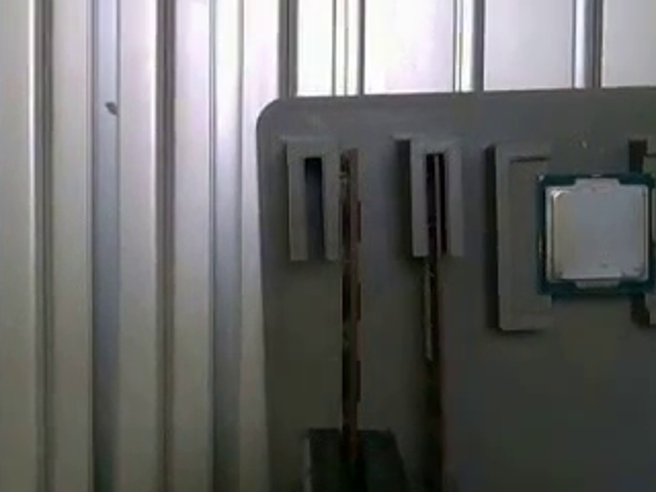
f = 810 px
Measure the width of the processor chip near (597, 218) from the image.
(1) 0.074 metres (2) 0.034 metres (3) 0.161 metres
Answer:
(2)
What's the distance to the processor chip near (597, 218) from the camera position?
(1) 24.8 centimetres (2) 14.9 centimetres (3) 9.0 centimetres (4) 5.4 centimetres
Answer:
(1)
